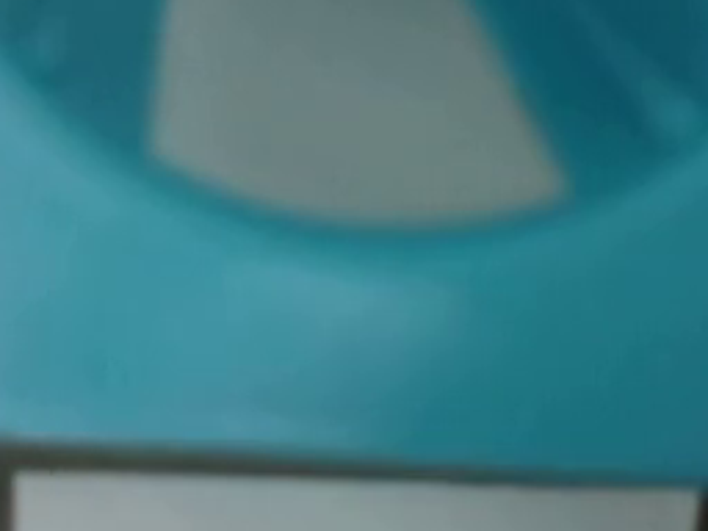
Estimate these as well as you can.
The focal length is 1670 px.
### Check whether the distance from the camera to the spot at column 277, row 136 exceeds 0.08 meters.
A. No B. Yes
B

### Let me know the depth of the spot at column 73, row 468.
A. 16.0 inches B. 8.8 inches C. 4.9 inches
C

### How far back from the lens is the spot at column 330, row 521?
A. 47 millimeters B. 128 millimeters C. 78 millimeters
B

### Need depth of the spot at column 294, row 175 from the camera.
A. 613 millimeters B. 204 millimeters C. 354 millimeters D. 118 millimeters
D

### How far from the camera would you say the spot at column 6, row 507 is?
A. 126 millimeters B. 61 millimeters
A

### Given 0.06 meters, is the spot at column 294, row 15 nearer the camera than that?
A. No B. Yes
A

